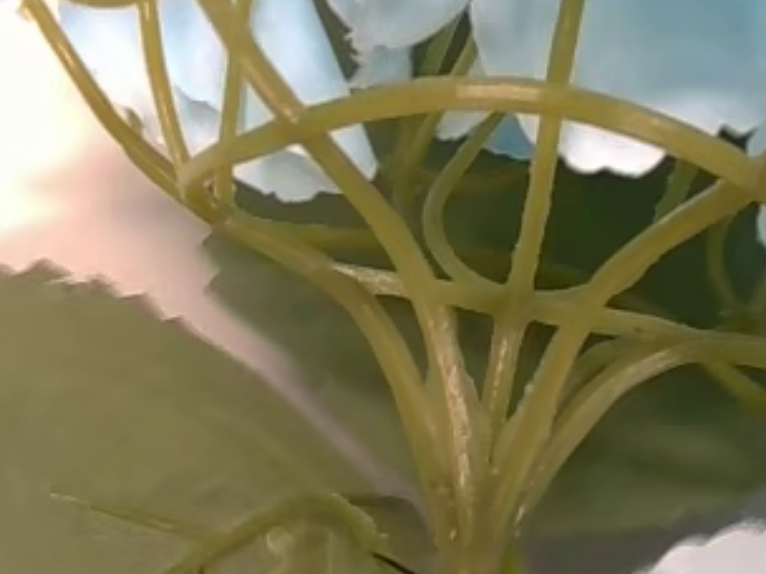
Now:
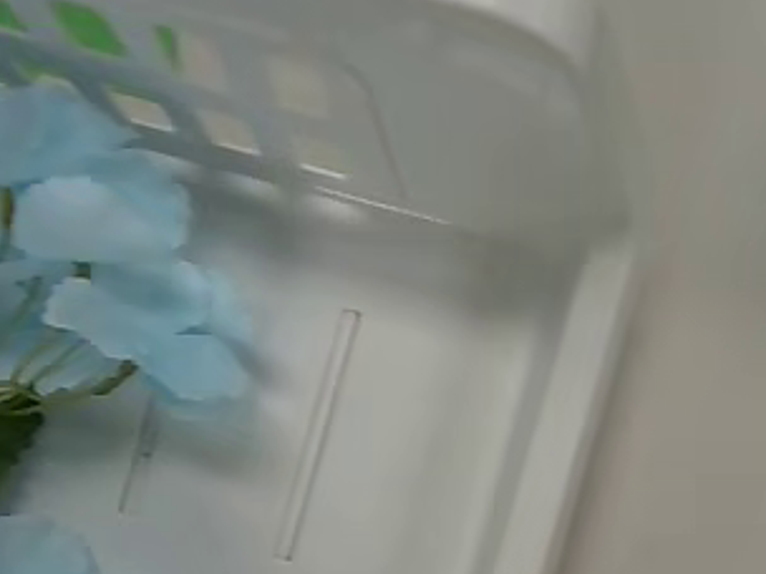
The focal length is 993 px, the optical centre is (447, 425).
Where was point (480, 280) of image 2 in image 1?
out of view
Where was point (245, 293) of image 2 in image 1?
out of view
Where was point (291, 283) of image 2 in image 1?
out of view
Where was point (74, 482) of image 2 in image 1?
out of view
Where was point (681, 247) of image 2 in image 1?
out of view
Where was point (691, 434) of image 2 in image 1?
out of view
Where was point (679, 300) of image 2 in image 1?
out of view
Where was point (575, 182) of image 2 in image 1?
out of view
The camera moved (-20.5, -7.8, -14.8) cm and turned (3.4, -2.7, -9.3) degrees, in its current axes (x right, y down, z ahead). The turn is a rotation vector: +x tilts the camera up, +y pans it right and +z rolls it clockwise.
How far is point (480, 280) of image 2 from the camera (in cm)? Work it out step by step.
Same point in image 1: out of view, so can't triangulate
Estimated depth ≈ 28.8 cm
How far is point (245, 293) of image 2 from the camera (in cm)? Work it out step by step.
Same point in image 1: out of view, so can't triangulate
Estimated depth ≈ 29.1 cm
